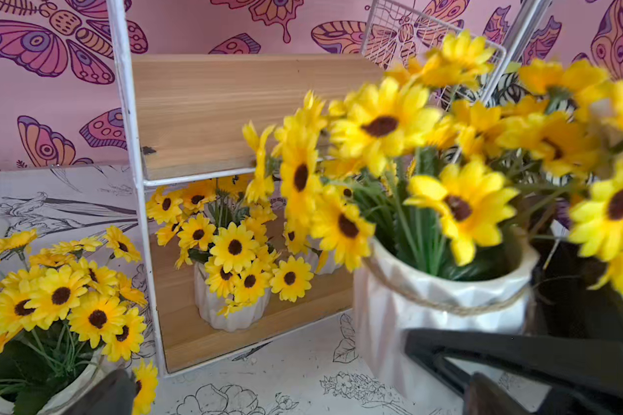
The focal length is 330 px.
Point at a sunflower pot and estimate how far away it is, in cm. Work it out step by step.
Location: (402, 299)
Edge pixels: (354, 322), (524, 319)
Size in pixels = sqrt((524 - 354)**2 + (322 - 319)**2) = 170 px
Real size ~ 8.1 cm
Distance from the camera = focal length * real size / size in pixels = 330 * 8.1 / 170 = 15.7 cm
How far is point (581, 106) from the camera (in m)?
0.14
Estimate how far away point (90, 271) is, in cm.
26.0
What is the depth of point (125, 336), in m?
0.27
